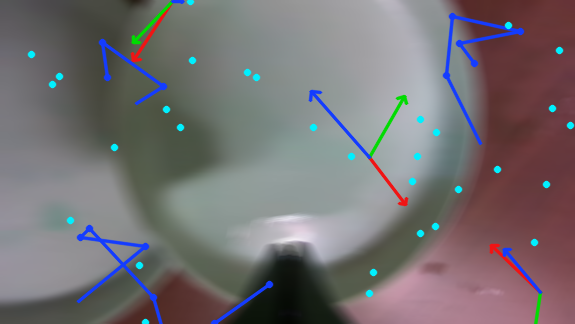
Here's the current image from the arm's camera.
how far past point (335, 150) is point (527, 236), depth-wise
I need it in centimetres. 4.2cm
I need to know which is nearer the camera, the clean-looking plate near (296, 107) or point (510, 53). The clean-looking plate near (296, 107)
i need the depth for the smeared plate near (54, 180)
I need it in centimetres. 15.1cm
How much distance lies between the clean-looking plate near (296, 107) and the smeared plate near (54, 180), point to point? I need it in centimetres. 13.3cm
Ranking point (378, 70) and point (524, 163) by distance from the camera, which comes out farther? Point (524, 163)
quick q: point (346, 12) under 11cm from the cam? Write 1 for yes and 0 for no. 0
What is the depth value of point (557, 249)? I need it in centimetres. 21.8cm
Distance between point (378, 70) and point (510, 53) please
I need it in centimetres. 10.1cm
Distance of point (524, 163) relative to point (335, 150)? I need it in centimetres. 14.3cm
